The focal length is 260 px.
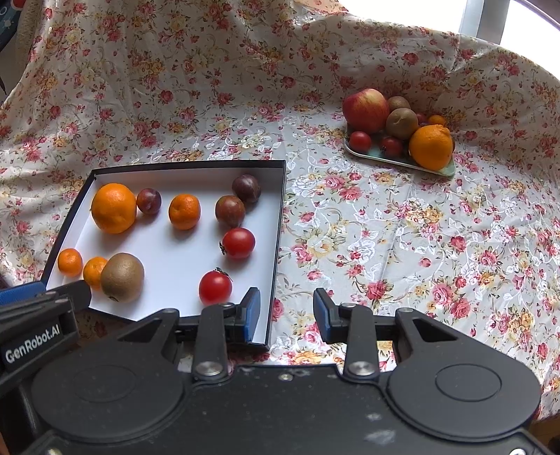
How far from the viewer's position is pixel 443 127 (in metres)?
0.29

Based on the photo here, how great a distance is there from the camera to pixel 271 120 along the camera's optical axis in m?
0.42

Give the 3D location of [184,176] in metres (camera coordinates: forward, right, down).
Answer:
(0.327, -0.138, -0.072)

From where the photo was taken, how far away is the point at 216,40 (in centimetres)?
35.5

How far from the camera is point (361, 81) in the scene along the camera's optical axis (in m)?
0.39

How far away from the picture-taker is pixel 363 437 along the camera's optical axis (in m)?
0.04

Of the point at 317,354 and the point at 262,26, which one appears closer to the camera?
the point at 317,354

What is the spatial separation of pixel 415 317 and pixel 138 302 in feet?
0.91

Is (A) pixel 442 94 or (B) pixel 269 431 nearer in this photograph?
(B) pixel 269 431

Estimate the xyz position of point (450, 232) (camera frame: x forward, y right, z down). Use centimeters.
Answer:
(28.2, 20.6, 0.3)

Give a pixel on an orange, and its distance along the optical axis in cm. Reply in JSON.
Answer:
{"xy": [431, 147], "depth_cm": 29.9}

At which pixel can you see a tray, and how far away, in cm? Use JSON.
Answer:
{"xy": [384, 157], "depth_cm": 35.7}

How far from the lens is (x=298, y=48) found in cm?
36.6

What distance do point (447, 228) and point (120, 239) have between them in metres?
0.43

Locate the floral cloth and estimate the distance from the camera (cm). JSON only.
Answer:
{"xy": [384, 228], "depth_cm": 29.2}

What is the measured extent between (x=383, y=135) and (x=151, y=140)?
15.81 inches

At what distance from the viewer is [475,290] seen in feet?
0.78

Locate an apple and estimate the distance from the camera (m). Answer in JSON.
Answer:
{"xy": [365, 110], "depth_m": 0.335}

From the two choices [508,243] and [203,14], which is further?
[203,14]

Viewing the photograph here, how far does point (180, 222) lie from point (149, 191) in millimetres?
70

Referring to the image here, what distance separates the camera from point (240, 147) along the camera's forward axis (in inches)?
15.16
